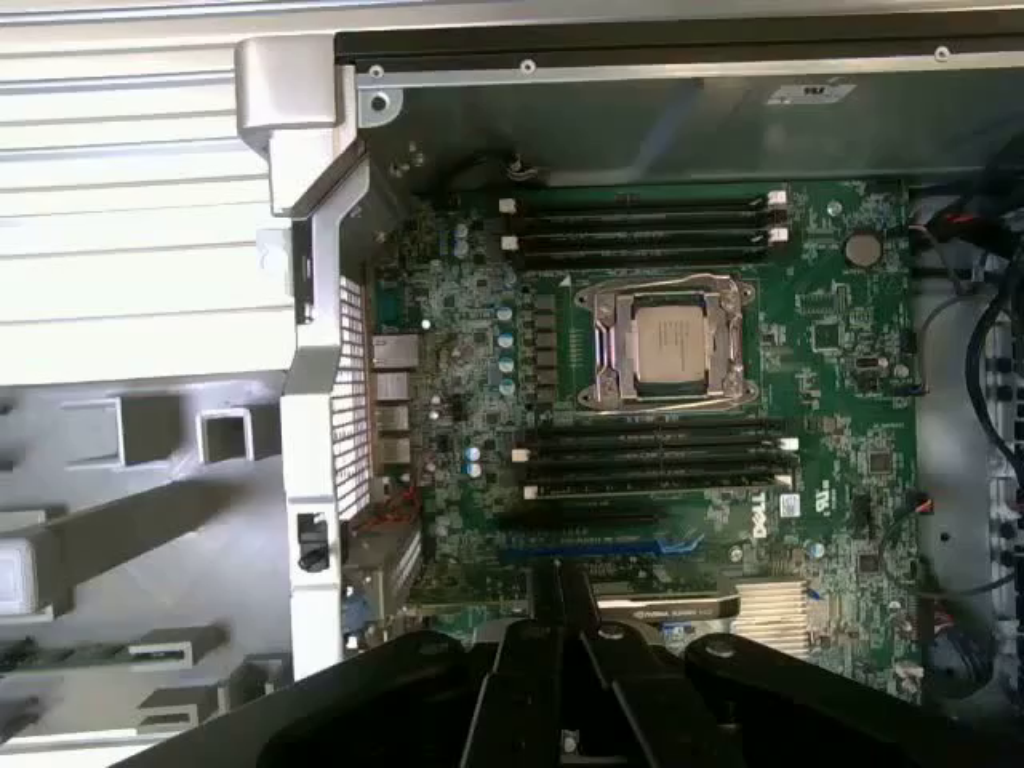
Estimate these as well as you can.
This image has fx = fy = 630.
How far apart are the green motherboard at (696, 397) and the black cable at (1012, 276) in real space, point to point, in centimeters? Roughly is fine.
approx. 18 cm

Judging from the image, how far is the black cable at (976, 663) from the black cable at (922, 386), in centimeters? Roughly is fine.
approx. 16 cm

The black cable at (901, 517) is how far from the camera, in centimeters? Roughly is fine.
approx. 35 cm

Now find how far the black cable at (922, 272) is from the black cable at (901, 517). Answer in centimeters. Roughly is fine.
approx. 14 cm

